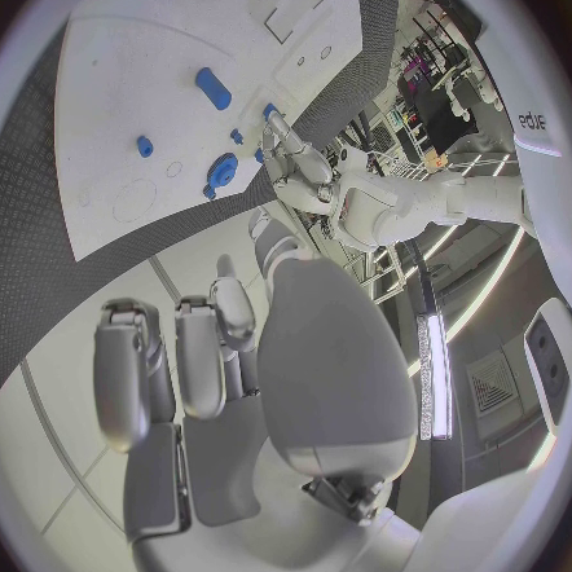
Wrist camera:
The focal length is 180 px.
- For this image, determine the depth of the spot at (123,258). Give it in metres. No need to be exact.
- It's roughly 0.22 metres from the lens.
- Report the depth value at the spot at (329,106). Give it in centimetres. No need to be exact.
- Roughly 35 centimetres.
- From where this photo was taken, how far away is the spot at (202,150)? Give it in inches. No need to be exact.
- Depth: 8 inches.
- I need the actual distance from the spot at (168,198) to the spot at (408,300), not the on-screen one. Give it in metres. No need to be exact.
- Estimated: 3.14 metres.
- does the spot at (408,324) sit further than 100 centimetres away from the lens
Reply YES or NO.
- YES
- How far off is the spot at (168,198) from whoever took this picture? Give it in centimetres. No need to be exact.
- About 22 centimetres.
